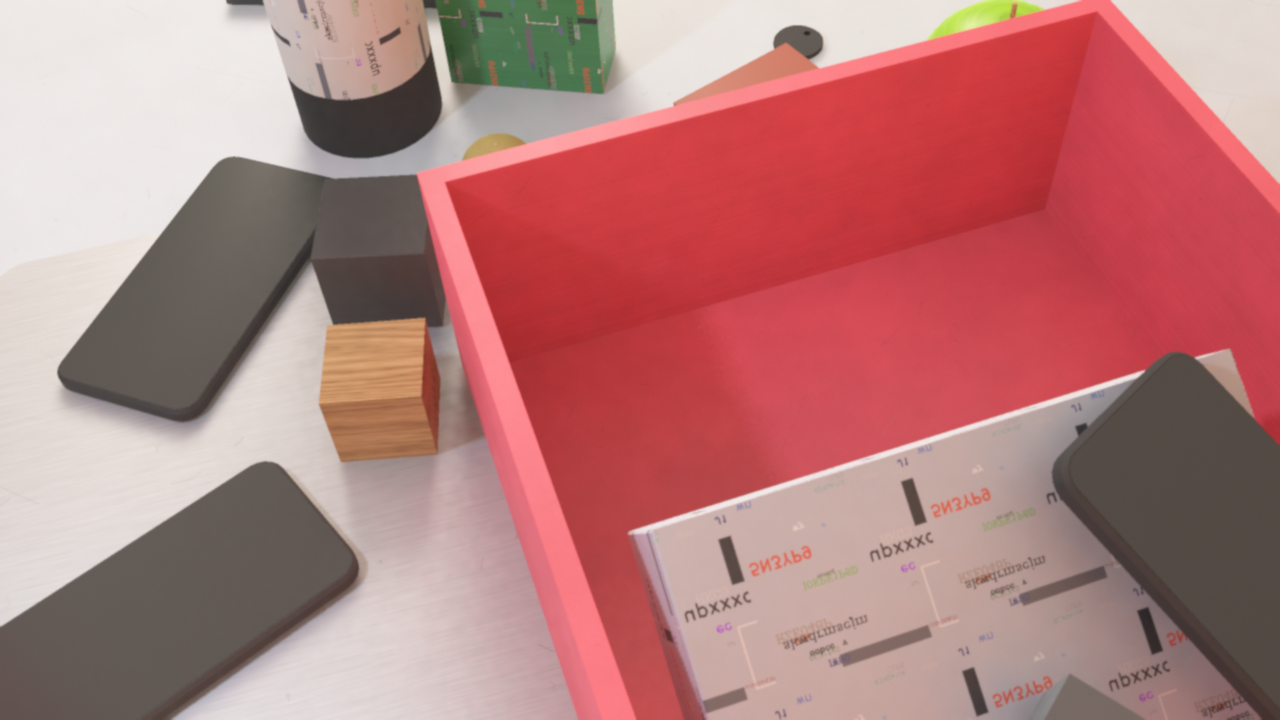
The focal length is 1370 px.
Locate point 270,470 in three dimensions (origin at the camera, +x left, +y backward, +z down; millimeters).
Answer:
(157, -582, 47)

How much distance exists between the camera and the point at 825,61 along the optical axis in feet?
2.450

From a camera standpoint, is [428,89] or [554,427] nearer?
[554,427]

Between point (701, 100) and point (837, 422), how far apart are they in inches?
5.92

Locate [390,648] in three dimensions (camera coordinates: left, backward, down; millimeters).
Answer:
(98, -536, 113)

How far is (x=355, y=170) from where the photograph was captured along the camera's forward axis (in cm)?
70.9

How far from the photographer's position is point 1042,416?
43.3 centimetres

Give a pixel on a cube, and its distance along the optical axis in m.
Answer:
[377, 252], 0.600 m

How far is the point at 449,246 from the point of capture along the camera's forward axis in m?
0.505

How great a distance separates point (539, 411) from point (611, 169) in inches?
4.59

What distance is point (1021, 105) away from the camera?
60.2 cm

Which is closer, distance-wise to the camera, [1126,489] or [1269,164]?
[1126,489]

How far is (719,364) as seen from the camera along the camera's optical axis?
2.012 ft

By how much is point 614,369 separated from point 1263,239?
27.0 cm

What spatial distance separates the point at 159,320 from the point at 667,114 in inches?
10.44

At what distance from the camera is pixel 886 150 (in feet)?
1.953

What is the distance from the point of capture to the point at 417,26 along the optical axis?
68.1 cm

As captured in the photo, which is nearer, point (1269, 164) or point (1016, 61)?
point (1016, 61)
